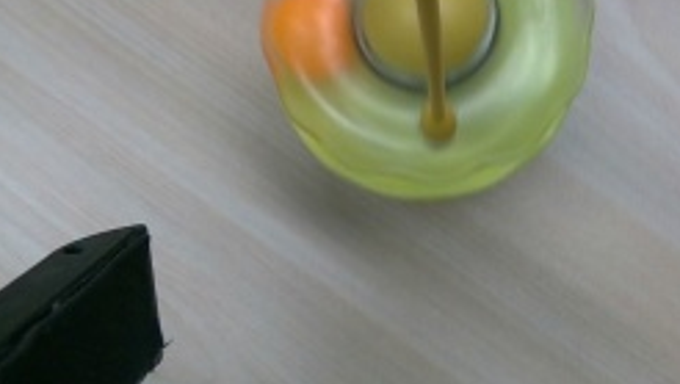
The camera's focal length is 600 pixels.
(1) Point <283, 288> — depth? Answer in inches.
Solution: around 8.1 inches
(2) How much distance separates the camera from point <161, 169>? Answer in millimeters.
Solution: around 209 millimeters
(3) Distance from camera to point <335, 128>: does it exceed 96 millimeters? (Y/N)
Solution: Y
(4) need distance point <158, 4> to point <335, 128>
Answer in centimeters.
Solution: around 9.5 centimeters
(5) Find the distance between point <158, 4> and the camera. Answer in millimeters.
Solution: around 212 millimeters
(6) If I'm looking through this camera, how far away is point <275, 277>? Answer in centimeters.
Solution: around 20.6 centimeters
